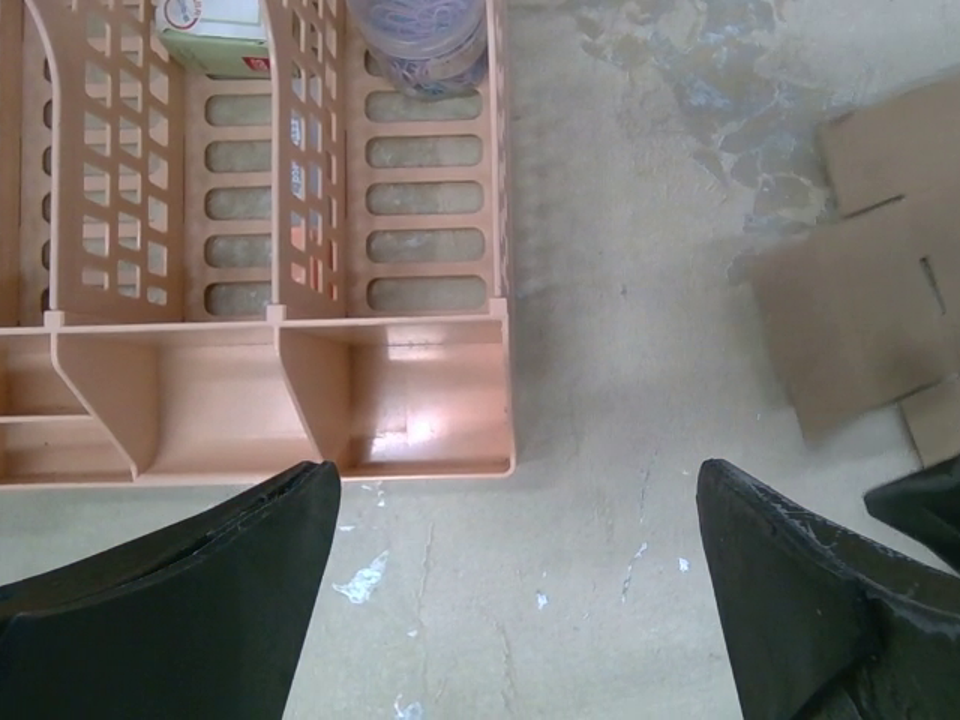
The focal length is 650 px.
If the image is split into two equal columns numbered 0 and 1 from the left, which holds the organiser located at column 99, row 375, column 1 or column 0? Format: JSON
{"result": "column 0"}
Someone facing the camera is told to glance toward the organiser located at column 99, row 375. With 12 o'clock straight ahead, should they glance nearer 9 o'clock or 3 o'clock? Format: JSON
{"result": "3 o'clock"}
